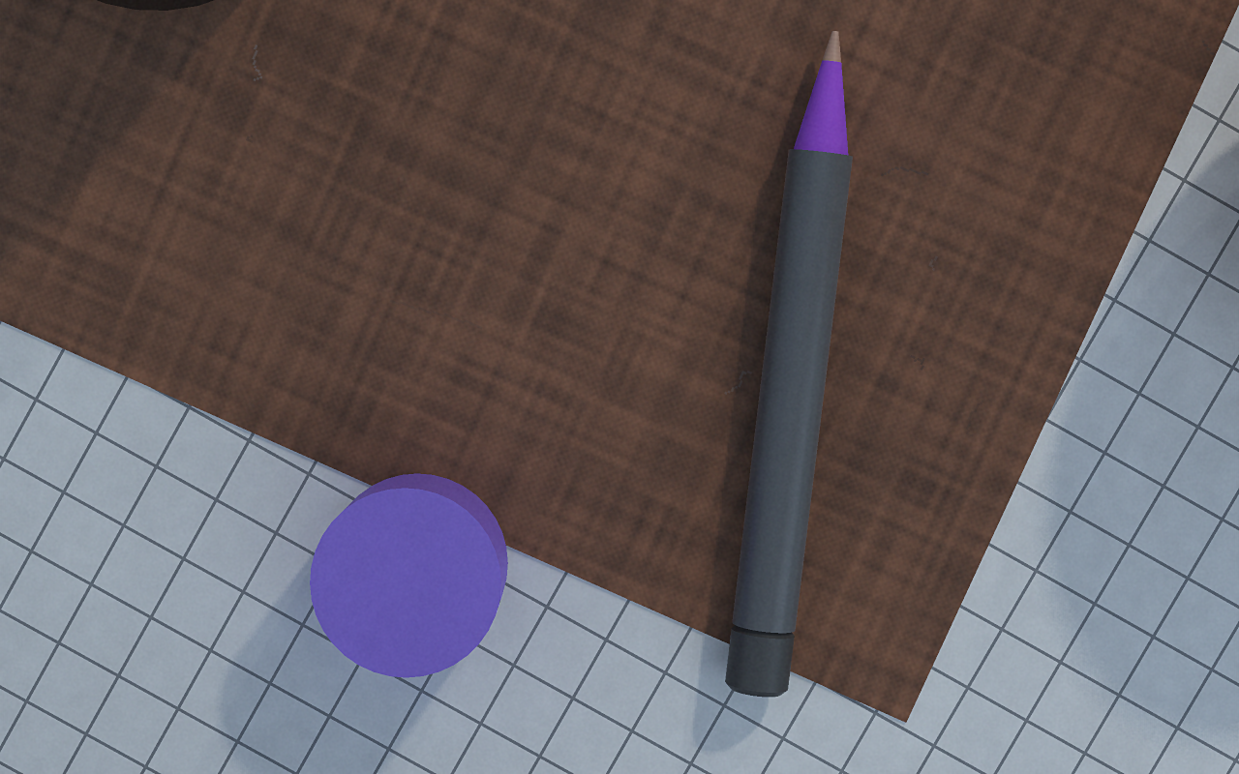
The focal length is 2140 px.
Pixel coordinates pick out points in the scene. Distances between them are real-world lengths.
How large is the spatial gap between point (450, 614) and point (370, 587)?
0.045ft

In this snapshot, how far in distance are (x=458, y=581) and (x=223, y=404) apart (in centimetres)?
5.4

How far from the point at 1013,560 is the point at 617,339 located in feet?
0.26

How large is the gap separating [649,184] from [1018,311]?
6.6 cm

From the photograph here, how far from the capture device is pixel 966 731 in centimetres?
36.9

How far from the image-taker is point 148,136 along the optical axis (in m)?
0.36

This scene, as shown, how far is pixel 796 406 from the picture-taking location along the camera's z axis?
1.162 feet

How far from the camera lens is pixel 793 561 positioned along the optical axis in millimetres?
357

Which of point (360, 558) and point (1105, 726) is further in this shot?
point (1105, 726)

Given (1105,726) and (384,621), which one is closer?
(384,621)

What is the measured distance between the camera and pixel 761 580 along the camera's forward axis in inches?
14.03

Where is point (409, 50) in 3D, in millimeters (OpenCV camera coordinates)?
(-35, -57, 361)

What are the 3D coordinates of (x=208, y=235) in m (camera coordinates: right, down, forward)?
(-0.070, -0.026, 0.363)

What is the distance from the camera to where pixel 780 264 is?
355 mm

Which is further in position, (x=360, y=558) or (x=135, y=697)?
(x=135, y=697)

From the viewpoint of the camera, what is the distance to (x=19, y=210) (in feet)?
1.19

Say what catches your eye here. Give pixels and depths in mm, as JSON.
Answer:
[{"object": "cap", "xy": [409, 576], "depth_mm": 345}]

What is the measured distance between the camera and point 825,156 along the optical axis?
0.35m
